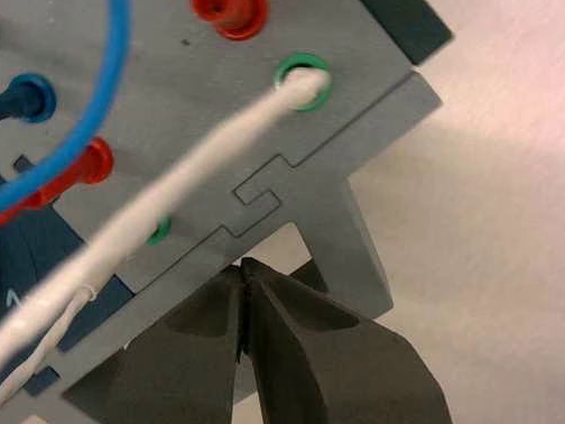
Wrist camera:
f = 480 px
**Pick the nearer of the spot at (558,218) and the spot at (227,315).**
the spot at (227,315)

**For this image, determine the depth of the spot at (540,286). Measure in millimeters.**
210 mm

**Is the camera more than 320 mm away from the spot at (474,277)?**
nope

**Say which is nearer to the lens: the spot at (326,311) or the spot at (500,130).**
the spot at (326,311)

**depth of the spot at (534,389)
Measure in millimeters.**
228 mm

